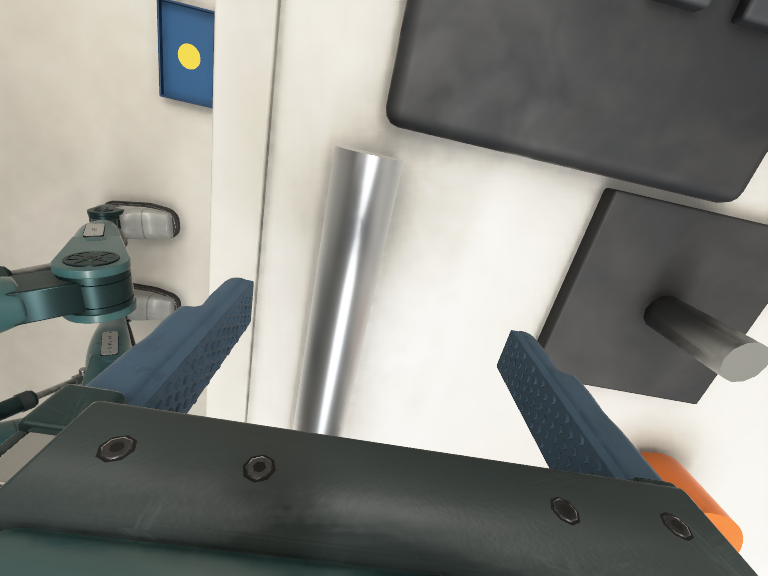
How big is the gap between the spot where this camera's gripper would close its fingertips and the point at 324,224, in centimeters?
6.8

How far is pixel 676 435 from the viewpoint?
0.933 feet

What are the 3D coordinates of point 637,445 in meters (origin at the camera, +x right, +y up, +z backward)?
(0.209, -0.130, -0.288)

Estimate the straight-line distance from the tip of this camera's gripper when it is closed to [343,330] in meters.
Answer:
0.052

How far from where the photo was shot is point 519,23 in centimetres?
15.7

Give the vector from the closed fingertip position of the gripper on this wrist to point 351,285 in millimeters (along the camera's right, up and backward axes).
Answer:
(-17, 18, -36)

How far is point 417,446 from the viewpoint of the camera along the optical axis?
287 mm

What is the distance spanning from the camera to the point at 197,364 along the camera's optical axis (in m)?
0.099

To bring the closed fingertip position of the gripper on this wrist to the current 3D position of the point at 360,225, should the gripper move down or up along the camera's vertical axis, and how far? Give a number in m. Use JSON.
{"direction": "up", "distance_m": 0.048}

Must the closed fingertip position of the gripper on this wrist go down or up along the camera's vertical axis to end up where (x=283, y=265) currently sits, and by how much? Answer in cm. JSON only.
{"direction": "up", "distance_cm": 3.1}

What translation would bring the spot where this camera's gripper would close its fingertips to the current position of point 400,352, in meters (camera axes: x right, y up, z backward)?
(0.013, -0.030, -0.099)

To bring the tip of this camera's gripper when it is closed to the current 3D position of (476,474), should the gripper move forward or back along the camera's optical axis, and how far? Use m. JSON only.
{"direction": "back", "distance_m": 0.090}

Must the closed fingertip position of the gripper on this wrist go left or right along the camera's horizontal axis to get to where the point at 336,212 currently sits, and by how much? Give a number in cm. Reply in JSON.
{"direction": "left", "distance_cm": 2.3}

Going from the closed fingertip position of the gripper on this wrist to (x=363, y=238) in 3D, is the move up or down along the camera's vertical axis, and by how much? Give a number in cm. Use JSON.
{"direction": "up", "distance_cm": 4.1}

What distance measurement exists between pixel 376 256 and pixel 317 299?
0.042 meters

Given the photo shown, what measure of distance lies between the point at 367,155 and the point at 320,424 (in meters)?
0.165

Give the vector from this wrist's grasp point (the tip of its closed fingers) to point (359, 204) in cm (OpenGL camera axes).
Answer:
(-1.1, 5.7, -1.9)

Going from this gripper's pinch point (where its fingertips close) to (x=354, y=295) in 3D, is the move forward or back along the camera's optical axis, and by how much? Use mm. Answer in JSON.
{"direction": "forward", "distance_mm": 39}

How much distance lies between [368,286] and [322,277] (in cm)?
2.5

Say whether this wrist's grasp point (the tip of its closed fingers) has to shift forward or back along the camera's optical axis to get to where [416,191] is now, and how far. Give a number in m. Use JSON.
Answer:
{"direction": "forward", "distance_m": 0.056}
